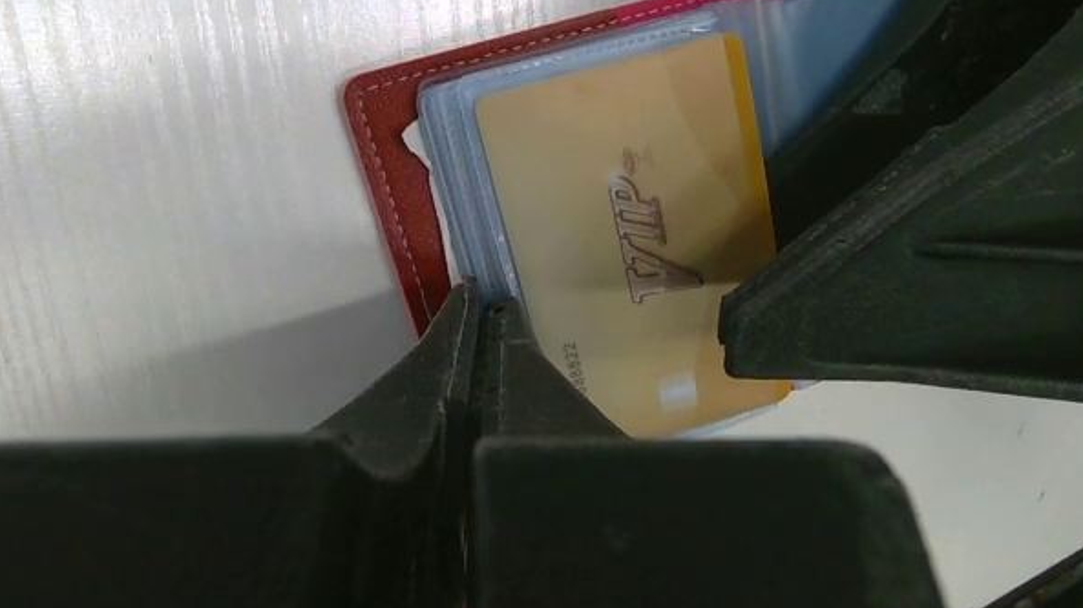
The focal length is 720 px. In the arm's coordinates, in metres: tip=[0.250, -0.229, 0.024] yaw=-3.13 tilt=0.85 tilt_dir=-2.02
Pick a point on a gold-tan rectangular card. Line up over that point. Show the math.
Gold-tan rectangular card: pixel (627, 161)
Spot straight below the gripper: (477, 304)
Error right in the image ≈ 0.026 m
Error up in the image ≈ 0.032 m
Image right, in the arm's axes = (cos(yaw), sin(yaw)) = (cos(-3.13), sin(-3.13)) = (-1.000, -0.012)
Image up, in the arm's axes = (-sin(yaw), cos(yaw)) = (0.012, -1.000)
Move = error right × image right + error up × image up = 0.026 × (-1.000, -0.012) + 0.032 × (0.012, -1.000) = (-0.026, -0.032) m
New position = tip + move = (0.250, -0.229) + (-0.026, -0.032) = (0.224, -0.261) m
Distance to move = √((-0.026)² + (-0.032)²) = 0.041 m
Lined up already (within 0.02 m)? 0.041 ≥ 0.02, so no
